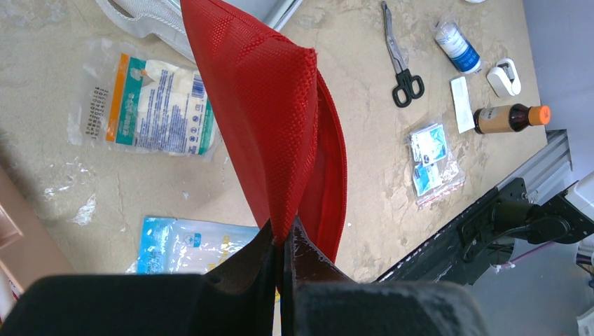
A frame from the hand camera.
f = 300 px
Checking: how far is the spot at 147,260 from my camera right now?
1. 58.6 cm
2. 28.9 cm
2
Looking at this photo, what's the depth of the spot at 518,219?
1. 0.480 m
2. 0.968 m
1
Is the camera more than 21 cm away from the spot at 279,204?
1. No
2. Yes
1
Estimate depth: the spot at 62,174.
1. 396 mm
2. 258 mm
2
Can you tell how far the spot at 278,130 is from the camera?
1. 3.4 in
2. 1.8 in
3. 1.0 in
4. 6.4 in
1
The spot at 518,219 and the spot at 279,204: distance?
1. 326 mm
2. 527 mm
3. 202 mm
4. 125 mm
2
